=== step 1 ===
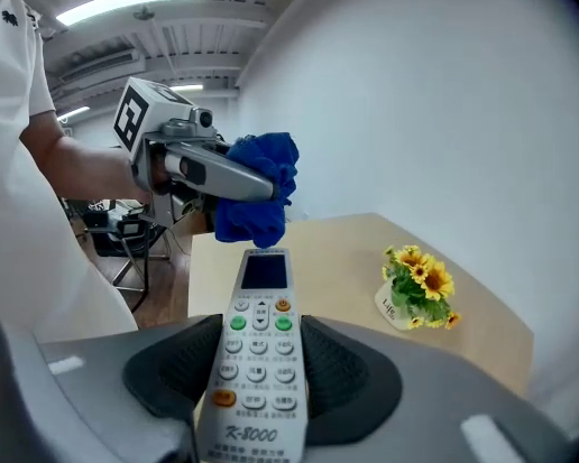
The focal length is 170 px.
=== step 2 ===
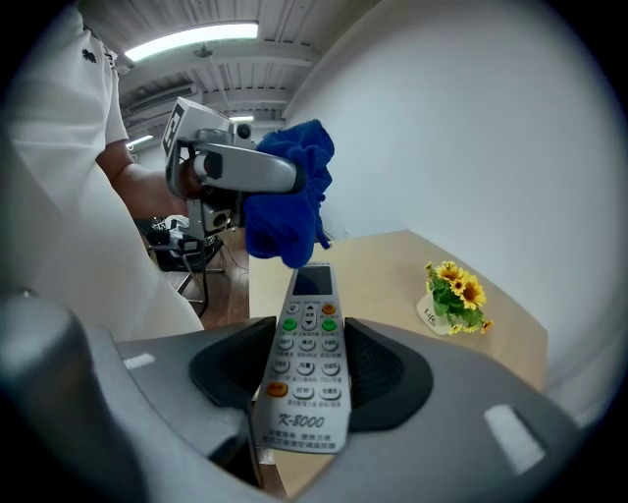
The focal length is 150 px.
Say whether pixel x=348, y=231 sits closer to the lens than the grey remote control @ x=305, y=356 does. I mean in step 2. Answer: No.
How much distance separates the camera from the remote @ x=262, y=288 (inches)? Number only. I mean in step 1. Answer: 4.4
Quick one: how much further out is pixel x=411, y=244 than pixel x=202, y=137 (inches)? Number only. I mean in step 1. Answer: 20.6
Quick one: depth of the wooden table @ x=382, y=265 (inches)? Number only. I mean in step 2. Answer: 22.3
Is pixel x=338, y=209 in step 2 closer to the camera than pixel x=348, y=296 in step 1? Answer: No.
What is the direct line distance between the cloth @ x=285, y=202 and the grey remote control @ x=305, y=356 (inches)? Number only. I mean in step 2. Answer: 3.7
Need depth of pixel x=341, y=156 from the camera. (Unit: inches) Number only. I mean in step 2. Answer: 55.8
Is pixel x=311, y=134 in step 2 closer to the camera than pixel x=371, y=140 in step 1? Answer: Yes.
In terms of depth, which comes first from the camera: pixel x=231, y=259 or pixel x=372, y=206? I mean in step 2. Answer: pixel x=372, y=206
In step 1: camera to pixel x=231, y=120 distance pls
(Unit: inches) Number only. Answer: 140.0
